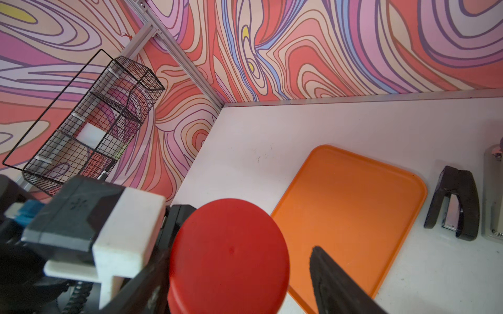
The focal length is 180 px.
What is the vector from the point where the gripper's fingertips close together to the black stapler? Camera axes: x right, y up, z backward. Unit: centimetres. (32.9, -1.6, -18.2)
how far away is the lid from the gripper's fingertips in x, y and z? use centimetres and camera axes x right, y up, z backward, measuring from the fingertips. (-0.8, 0.5, 1.0)
